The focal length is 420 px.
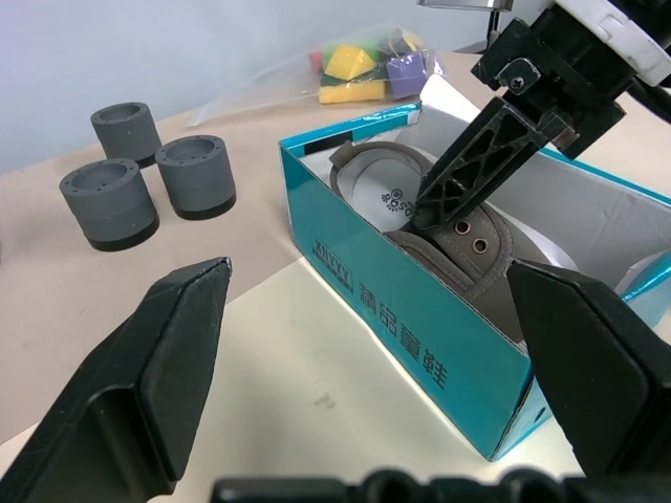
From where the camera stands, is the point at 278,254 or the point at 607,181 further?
the point at 278,254

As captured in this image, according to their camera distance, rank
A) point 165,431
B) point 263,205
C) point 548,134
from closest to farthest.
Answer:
point 165,431 < point 548,134 < point 263,205

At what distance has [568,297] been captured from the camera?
7.8 cm

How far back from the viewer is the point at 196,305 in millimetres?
79

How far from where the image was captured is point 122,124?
0.432m

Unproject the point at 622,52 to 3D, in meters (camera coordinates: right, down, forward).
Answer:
(0.096, -0.066, 0.136)

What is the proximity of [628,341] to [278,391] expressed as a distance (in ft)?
0.660

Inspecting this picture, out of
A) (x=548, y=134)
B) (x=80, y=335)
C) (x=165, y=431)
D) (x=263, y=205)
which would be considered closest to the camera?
(x=165, y=431)

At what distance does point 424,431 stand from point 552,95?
169 millimetres

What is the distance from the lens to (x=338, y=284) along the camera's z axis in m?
0.282

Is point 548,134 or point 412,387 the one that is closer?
point 548,134

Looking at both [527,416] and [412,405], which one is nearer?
[527,416]

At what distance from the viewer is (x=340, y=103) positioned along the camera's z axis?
56.6 centimetres

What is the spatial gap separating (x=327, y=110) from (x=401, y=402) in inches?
16.80

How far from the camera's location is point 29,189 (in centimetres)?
44.1

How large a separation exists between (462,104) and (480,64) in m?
0.150

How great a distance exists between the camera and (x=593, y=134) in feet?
0.543

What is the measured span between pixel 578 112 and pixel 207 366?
16.6 cm

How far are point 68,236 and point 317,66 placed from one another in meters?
0.422

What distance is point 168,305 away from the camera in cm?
7.2

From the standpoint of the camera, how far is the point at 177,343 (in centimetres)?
6.9

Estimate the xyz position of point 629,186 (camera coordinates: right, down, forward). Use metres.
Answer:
(0.158, -0.035, 0.219)

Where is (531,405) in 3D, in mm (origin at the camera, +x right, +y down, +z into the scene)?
(79, 62, 166)
